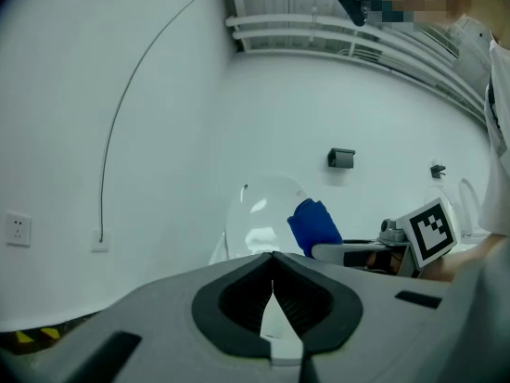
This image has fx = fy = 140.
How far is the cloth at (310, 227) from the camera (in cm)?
21.2
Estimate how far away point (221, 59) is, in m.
1.20
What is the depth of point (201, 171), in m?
1.03
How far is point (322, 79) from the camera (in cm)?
120.9
